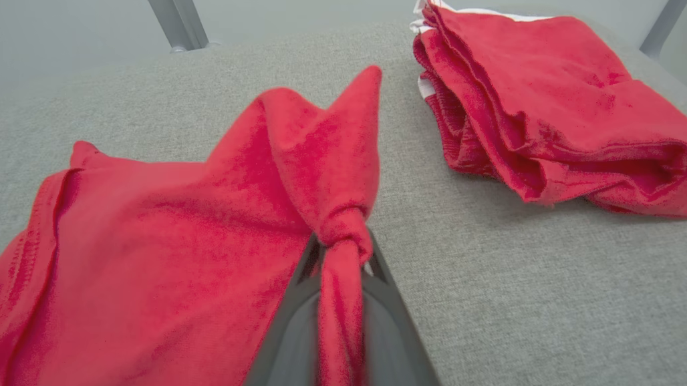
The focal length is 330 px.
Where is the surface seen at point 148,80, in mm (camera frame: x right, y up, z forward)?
(-184, 106, 304)

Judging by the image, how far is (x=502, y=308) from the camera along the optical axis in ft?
0.521

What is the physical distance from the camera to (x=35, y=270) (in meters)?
0.153

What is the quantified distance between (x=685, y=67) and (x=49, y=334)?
1138 millimetres

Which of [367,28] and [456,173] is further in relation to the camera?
[367,28]

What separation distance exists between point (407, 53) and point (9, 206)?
327mm

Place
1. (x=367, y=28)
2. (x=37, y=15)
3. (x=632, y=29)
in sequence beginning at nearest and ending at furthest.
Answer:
(x=367, y=28) < (x=37, y=15) < (x=632, y=29)

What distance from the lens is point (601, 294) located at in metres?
0.162

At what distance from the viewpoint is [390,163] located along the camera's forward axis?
0.213m

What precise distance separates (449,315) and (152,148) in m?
0.223

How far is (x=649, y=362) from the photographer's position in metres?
0.144

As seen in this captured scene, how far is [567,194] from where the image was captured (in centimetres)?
16.6

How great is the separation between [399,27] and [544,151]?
9.26 inches

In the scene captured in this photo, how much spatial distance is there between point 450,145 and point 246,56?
0.724ft

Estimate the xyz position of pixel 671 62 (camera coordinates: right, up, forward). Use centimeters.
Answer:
(72.6, 29.0, 74.0)

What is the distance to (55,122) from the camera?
26.5cm

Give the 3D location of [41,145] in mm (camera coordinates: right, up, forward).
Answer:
(-240, 38, 246)

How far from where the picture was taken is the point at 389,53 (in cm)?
30.0

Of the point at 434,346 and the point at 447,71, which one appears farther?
the point at 447,71

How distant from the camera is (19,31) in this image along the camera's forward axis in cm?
55.0

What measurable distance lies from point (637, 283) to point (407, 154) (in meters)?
0.137

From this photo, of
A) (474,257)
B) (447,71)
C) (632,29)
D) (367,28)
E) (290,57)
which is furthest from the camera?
(632,29)

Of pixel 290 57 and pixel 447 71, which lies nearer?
pixel 447 71
